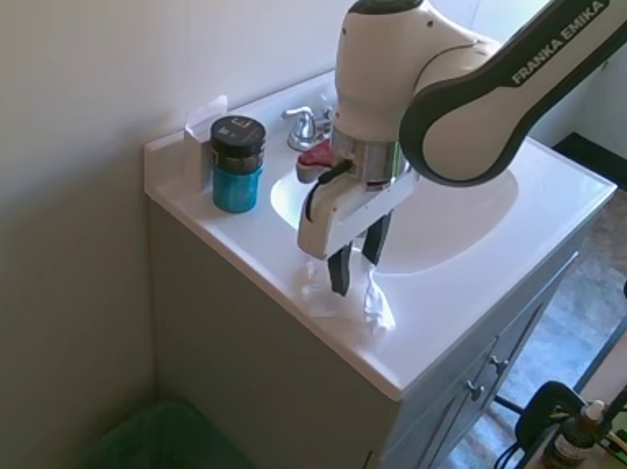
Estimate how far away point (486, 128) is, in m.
0.527
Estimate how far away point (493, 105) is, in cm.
52.1
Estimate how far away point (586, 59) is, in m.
0.496
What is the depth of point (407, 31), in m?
0.589
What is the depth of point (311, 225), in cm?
67.3
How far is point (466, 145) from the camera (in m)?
0.534
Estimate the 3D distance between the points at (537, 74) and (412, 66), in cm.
13.7
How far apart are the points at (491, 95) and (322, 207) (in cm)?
20.9
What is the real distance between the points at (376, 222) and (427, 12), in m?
0.274
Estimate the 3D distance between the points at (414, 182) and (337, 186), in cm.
15.4
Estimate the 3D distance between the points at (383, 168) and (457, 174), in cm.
12.8
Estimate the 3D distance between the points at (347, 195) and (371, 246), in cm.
16.2
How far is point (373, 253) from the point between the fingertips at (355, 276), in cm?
3.7
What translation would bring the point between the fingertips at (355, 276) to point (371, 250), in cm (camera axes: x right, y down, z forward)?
2.1, -3.3, 0.3
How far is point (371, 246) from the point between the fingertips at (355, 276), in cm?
4.2
